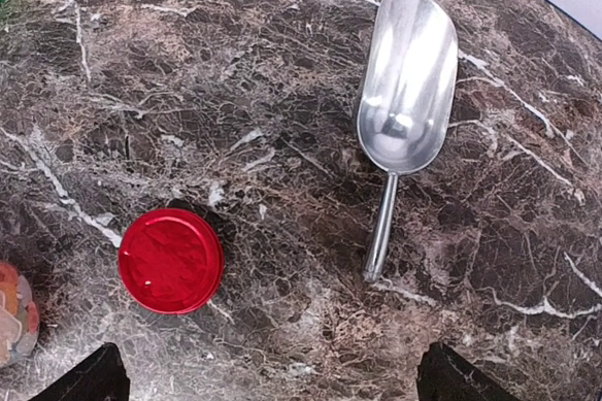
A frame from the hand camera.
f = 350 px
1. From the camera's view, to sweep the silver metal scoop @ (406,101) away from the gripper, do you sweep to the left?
no
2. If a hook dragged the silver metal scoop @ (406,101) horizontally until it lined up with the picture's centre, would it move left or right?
left
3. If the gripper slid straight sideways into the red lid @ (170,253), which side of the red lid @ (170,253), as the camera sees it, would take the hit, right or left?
right
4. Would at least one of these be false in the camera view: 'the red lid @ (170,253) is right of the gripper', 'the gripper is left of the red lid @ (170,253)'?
yes
